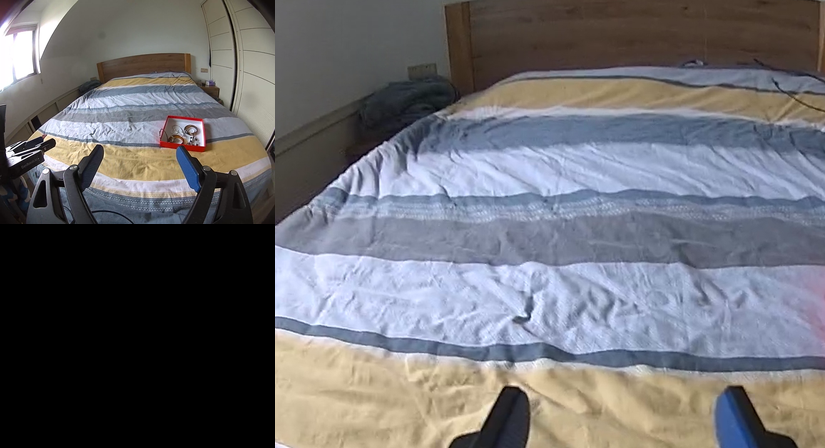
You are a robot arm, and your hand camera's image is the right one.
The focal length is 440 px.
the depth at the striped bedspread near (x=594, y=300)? 55.3 centimeters.
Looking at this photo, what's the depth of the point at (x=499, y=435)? 9.1 centimeters or so.
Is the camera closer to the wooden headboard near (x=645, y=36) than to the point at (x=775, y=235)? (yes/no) no
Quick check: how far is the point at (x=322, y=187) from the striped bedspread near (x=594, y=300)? I'd say 165.8 centimeters.
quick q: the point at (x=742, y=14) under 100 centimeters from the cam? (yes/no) no
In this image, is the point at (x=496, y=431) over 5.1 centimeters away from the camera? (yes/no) yes
